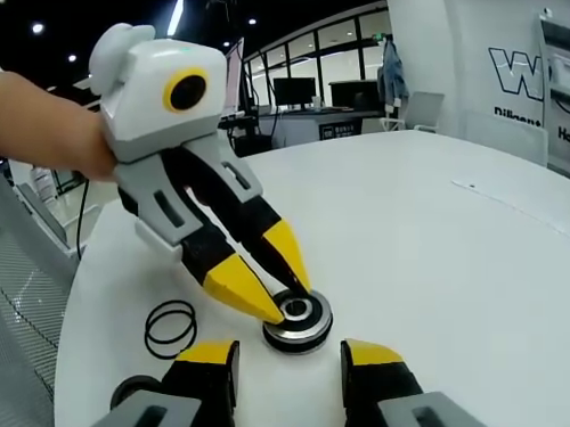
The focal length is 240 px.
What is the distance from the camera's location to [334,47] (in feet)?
10.966

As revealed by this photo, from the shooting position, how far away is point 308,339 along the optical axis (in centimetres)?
11.9

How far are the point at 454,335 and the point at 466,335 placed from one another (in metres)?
0.010

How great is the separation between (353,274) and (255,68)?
5.707 metres

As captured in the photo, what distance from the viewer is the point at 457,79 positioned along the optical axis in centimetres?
148.9

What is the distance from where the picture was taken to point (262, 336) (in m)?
0.139

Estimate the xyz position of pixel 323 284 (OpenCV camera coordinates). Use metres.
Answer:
(0.029, 0.054, 0.177)

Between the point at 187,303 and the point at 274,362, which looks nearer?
the point at 274,362

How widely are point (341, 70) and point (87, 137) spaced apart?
4204 mm

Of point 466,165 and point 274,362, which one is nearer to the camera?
point 274,362

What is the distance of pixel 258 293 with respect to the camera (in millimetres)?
119

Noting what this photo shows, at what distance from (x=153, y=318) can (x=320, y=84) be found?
4.421 m

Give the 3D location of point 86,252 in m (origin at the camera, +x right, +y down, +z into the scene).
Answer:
(-0.294, 0.052, 0.263)

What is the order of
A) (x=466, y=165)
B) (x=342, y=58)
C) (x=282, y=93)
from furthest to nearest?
(x=342, y=58), (x=282, y=93), (x=466, y=165)

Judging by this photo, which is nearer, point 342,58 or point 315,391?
point 315,391

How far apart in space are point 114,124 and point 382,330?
0.195 m

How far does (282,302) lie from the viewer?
0.453ft

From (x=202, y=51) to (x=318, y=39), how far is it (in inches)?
181.46

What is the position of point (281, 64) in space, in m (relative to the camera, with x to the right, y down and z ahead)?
(-0.074, -3.136, 4.352)

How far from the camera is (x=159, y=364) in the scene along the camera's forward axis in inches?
4.62

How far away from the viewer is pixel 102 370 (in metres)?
0.105

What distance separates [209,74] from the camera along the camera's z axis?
111 millimetres

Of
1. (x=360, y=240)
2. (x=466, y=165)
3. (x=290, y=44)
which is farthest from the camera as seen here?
(x=290, y=44)
